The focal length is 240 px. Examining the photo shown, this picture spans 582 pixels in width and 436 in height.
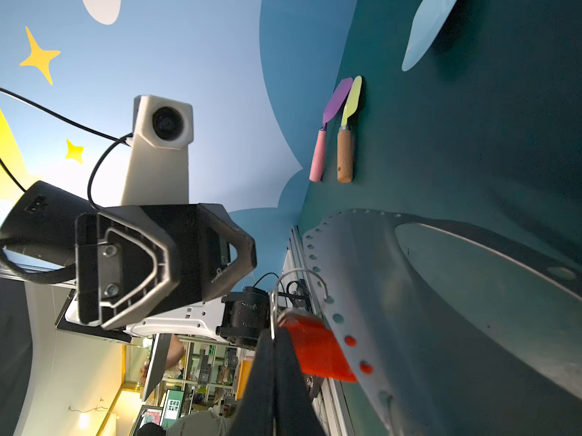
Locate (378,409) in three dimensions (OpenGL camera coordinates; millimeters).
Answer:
(22, -46, -69)

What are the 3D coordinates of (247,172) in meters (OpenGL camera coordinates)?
(-0.121, 0.122, -0.660)

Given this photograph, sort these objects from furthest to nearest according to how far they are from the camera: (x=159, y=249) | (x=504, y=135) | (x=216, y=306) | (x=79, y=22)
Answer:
1. (x=79, y=22)
2. (x=216, y=306)
3. (x=504, y=135)
4. (x=159, y=249)

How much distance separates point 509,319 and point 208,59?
648 mm

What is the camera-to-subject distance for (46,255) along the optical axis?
178 mm

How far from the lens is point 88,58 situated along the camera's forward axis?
20.13 inches

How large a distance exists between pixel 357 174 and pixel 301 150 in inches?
12.22

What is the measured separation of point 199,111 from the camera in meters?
0.59

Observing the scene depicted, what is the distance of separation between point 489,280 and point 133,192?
0.768 feet

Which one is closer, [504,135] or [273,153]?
[504,135]

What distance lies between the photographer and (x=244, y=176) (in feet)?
2.18

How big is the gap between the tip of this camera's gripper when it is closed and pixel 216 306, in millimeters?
347

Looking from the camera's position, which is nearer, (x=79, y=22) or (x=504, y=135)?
(x=504, y=135)

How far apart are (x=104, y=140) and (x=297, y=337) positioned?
0.71 meters

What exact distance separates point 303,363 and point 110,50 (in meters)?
0.72

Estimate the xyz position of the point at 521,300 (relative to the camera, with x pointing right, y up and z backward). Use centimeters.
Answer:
(12.5, -4.1, -14.9)

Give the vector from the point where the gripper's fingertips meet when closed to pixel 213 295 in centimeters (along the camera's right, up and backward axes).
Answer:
(-4.5, -0.6, -7.0)

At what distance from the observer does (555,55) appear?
0.475 feet

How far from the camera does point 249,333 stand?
0.39 metres

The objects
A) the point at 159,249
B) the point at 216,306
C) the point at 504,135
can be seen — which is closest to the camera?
the point at 159,249

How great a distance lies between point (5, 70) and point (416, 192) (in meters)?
0.89

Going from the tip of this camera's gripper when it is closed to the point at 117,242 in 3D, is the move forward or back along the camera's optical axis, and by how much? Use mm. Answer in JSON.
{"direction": "forward", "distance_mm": 39}

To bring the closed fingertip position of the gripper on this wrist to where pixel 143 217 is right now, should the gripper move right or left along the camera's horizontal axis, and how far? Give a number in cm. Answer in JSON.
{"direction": "left", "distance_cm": 7.8}

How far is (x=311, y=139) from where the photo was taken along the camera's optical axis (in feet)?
2.11

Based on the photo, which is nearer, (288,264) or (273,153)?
(273,153)

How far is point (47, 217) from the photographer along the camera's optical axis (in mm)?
171

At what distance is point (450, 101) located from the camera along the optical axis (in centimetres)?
21.5
